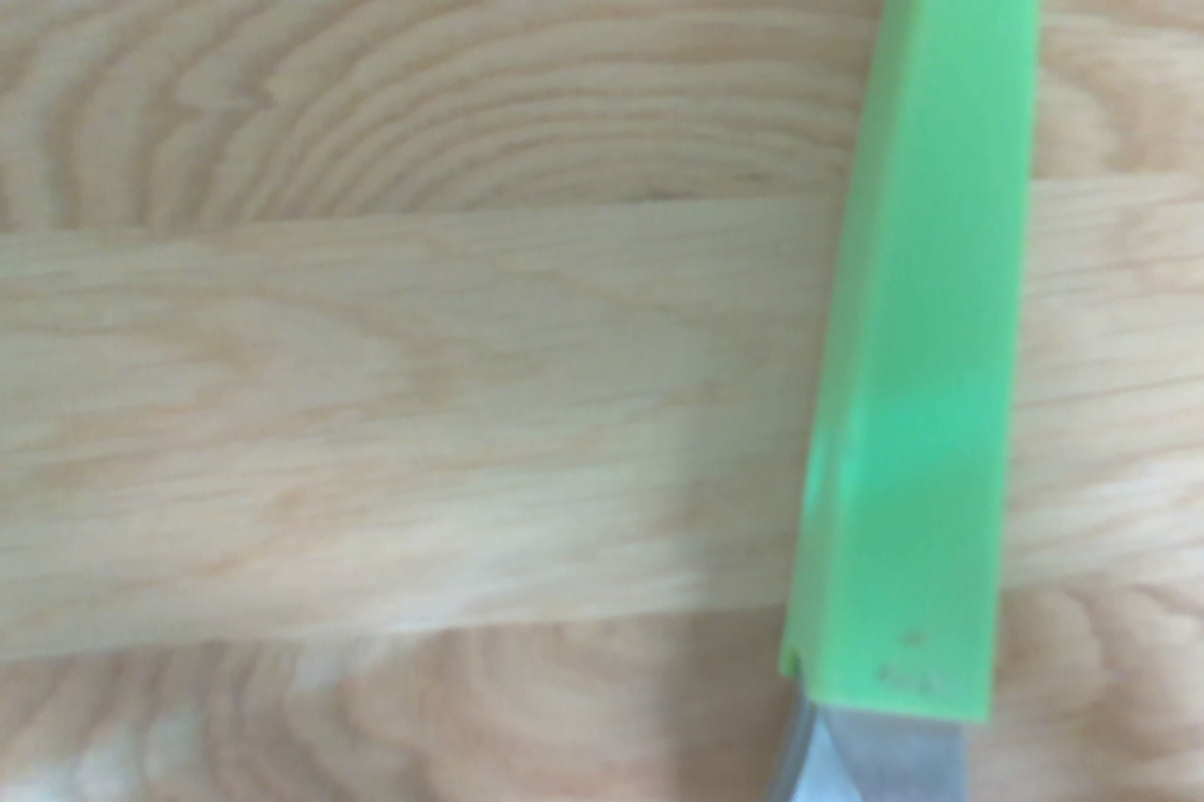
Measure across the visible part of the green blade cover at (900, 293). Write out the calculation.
Real size ≈ 2.1 cm
Edge pixels: (836, 287), (1016, 304)
Size in pixels = √((1016 − 836)² + (304 − 287)²) = 181 px
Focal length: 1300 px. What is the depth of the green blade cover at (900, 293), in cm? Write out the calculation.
Distance from the camera = focal length × real size ÷ size in pixels = 1300 × 2.1 ÷ 181 = 15.1 cm
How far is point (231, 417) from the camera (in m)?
0.161
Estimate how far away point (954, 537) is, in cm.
14.1
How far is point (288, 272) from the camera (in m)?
0.162
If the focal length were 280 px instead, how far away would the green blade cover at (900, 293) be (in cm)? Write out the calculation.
Distance from the camera = focal length × real size ÷ size in pixels = 280 × 2.1 ÷ 181 = 3.2 cm
